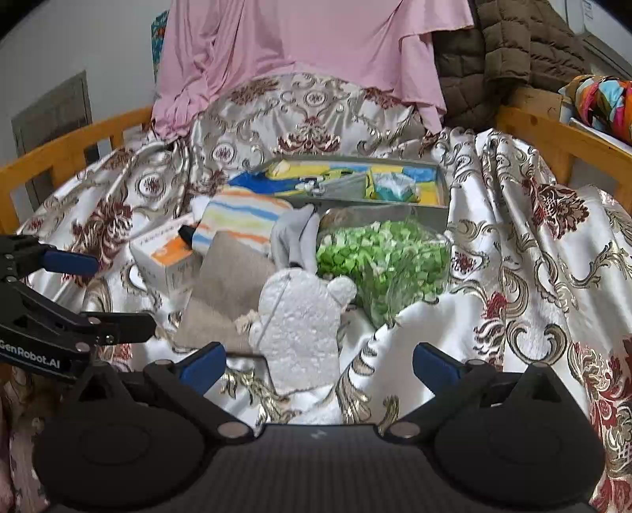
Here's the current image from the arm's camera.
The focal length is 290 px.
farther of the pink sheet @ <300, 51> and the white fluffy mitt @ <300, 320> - The pink sheet.
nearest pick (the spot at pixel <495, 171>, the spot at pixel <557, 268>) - The spot at pixel <557, 268>.
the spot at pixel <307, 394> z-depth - 209 millimetres.
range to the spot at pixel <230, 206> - 319 millimetres.
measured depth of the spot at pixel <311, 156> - 606 millimetres.
